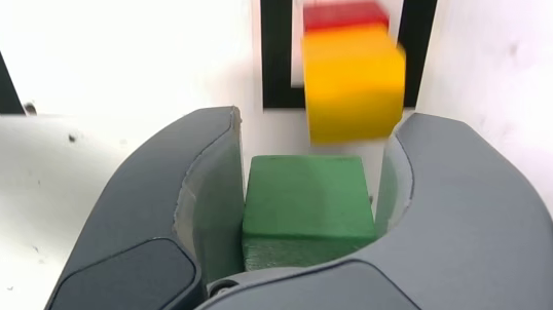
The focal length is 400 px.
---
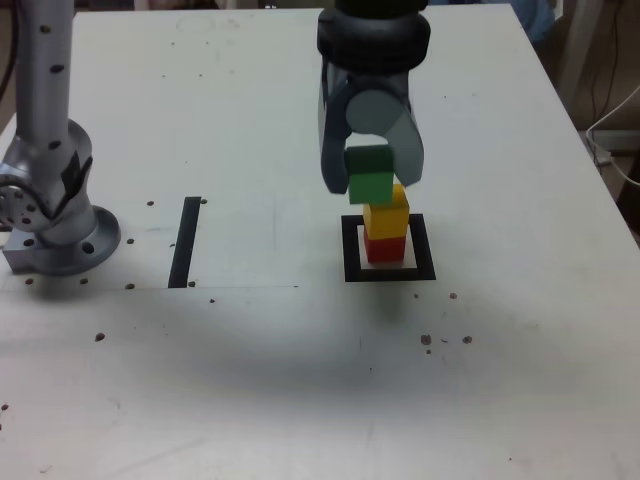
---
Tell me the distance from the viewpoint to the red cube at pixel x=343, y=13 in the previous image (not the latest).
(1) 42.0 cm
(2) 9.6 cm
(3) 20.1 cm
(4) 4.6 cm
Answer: (3) 20.1 cm
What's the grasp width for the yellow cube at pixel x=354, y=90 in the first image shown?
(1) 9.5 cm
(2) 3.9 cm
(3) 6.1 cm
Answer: (2) 3.9 cm
